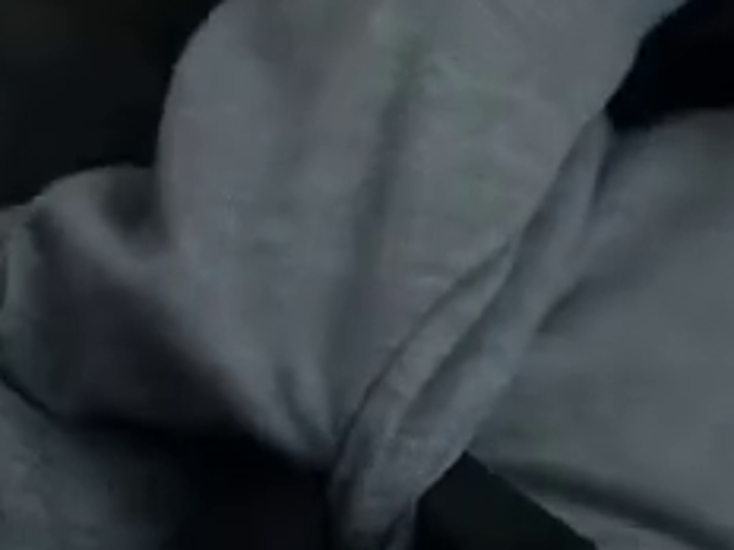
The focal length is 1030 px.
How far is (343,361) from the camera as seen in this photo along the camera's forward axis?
9.3 centimetres

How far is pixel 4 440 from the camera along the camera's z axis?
0.098 metres

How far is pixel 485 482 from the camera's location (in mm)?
89

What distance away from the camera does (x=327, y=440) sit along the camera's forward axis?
0.091 m

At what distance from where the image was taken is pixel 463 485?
8.9cm

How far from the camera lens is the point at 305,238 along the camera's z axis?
0.320 ft

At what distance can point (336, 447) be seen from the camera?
90 millimetres

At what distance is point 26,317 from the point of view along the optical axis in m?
0.100

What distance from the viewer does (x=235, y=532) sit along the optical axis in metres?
0.076
